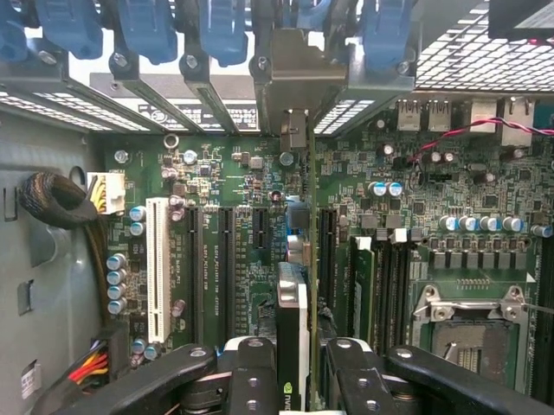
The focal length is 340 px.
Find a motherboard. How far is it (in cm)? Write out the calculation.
Position in the image: (429, 245)
Opposite edges: (110, 227), (541, 256)
Apparent size = √((541 − 110)² + (256 − 227)²) = 432 px
Actual size ≈ 27.3 cm
Depth = focal length × actual size ÷ apparent size = 340 × 27.3 ÷ 432 = 21.5 cm
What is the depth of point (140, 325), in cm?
21.1
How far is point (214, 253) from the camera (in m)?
0.212
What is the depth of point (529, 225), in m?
0.215
